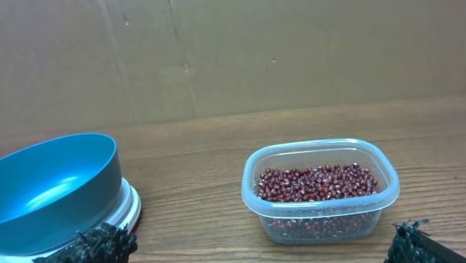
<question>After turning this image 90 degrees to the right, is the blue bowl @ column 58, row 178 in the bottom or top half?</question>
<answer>top</answer>
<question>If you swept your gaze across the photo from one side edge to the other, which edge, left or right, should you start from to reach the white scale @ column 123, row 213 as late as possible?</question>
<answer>right</answer>
